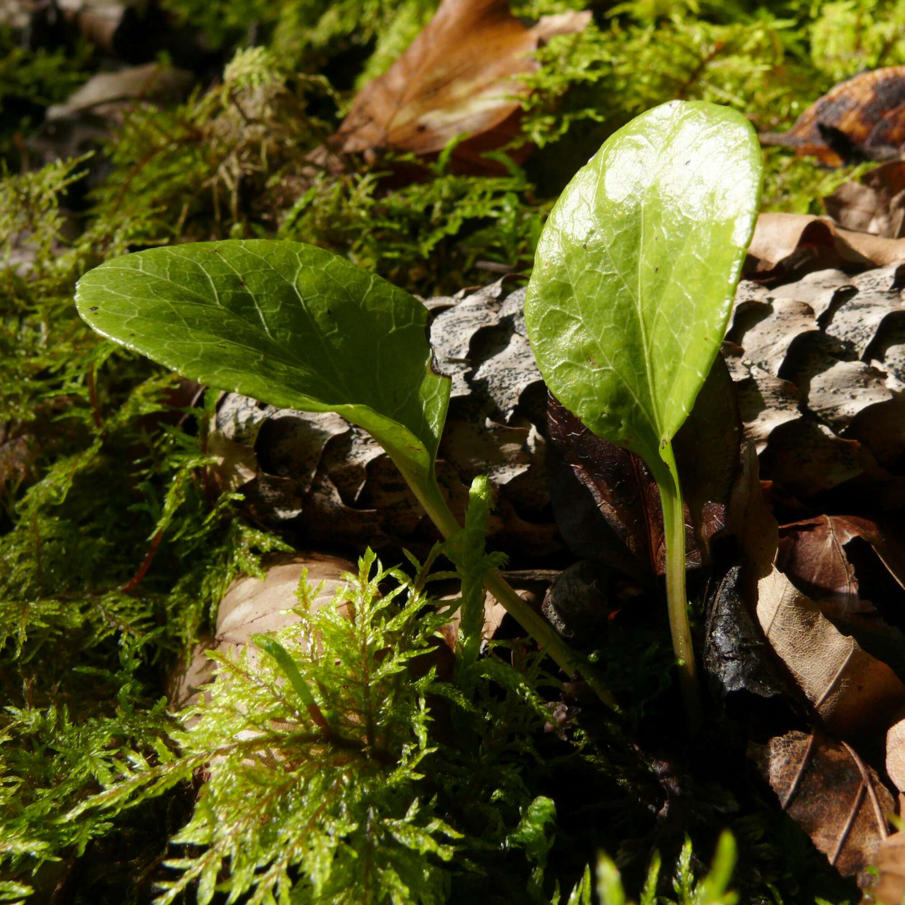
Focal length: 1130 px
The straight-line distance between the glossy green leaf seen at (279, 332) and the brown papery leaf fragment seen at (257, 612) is 34 millimetres.
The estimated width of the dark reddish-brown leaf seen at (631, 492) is 21 millimetres.
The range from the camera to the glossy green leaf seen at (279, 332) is 113 millimetres.
